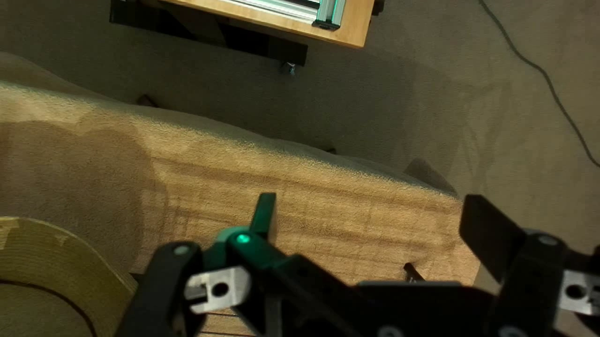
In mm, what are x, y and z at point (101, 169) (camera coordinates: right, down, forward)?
(-305, -1, 523)

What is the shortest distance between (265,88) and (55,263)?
0.867 meters

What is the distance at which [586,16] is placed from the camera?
126.6cm

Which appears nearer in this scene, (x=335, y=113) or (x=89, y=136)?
(x=89, y=136)

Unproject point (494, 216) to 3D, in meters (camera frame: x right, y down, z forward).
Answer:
(0.075, 0.018, 0.134)

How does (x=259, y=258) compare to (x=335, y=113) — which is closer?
(x=259, y=258)

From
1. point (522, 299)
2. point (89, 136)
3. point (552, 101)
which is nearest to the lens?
point (522, 299)

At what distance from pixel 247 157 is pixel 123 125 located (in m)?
0.189

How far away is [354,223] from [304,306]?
1.785 feet

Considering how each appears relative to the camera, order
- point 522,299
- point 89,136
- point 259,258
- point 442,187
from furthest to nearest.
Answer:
point 442,187 → point 89,136 → point 259,258 → point 522,299

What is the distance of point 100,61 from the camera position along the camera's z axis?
1.059 meters

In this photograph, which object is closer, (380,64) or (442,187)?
(442,187)

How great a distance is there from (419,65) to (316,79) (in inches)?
14.68

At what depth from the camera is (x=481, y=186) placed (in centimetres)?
136.0

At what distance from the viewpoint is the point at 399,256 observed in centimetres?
64.8

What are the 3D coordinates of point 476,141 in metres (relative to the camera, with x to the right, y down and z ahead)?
(0.665, -0.108, 1.313)

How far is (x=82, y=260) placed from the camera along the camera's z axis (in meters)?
0.393

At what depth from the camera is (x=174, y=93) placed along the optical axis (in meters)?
1.111

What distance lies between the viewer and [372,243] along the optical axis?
63.1cm

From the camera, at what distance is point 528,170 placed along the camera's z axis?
1.375 metres

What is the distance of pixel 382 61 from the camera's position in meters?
1.193

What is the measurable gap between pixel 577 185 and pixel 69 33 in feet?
6.365

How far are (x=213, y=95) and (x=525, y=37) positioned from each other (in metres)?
1.133
